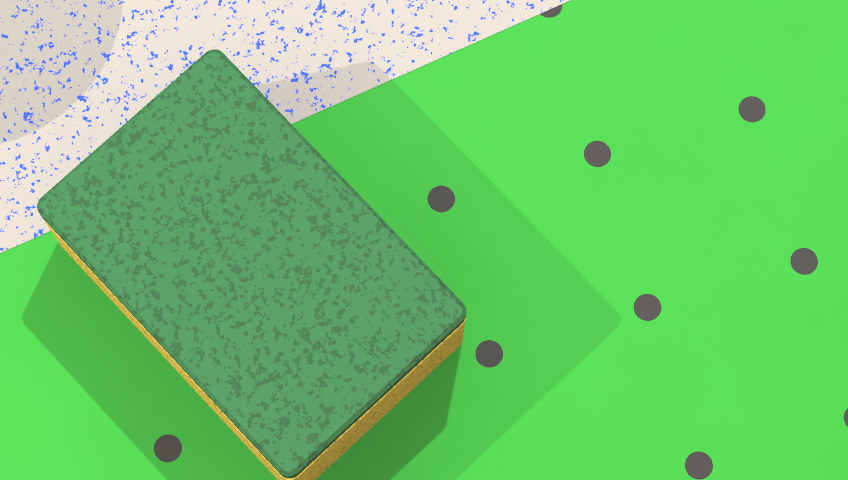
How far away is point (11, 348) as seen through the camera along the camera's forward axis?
58.3 centimetres

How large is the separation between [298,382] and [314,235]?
1.40 inches

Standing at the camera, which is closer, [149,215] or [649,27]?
[149,215]

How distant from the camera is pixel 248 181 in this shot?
554 millimetres

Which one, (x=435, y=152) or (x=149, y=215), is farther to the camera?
(x=435, y=152)

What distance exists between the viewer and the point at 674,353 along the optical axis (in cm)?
58.4

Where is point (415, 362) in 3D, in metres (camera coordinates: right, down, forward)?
(-0.002, 0.029, 0.545)

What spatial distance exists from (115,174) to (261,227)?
0.123 ft

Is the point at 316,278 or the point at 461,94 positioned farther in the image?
the point at 461,94

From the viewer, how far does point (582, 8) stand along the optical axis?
604 millimetres

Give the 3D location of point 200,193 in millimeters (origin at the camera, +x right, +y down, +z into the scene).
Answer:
(-53, -11, 553)

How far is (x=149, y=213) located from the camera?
55.2 cm

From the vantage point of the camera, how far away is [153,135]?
0.556m

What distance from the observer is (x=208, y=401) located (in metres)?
0.564

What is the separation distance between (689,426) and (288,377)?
10.6 centimetres

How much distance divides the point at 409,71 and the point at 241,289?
86mm

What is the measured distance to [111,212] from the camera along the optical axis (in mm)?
552

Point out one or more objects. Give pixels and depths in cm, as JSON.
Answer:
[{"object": "sponge", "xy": [255, 269], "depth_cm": 54.9}]
